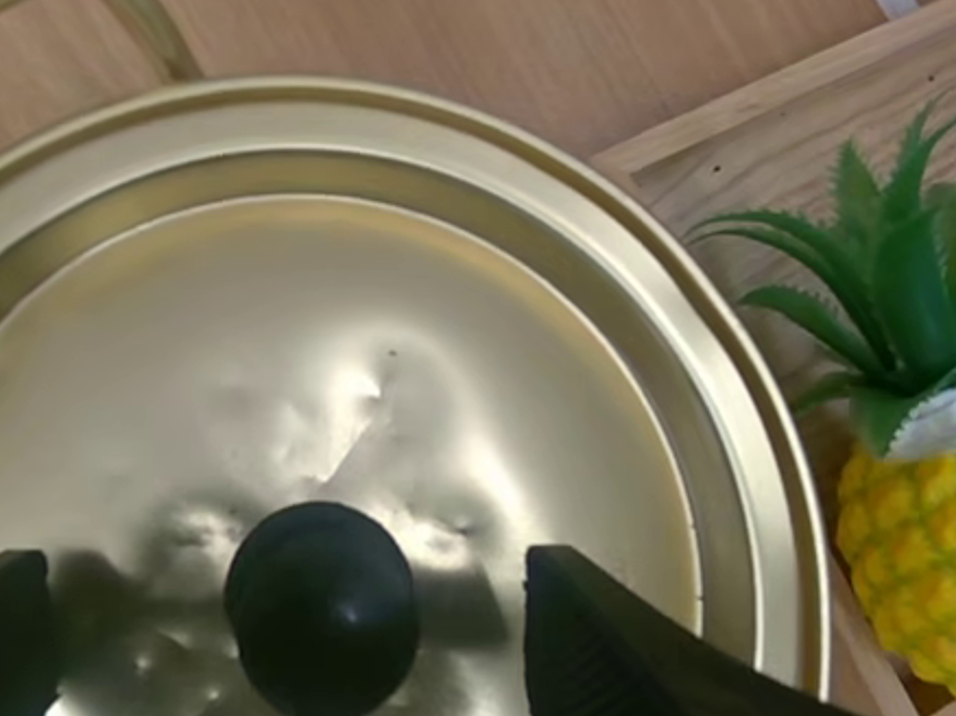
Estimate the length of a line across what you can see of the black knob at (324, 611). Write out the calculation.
Physical size ≈ 2.6 cm
Edges: (236, 638), (414, 585)
Apparent size = sqrt((414 - 236)^2 + (638 - 585)^2) = 186 px
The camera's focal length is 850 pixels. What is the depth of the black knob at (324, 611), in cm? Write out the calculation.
Depth = focal length * physical size / apparent size = 850 * 2.6 / 186 = 11.9 cm
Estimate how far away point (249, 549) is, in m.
0.12
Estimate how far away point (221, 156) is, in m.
0.14
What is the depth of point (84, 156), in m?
0.13
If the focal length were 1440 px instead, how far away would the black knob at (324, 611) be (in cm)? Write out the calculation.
Depth = focal length * physical size / apparent size = 1440 * 2.6 / 186 = 20.1 cm
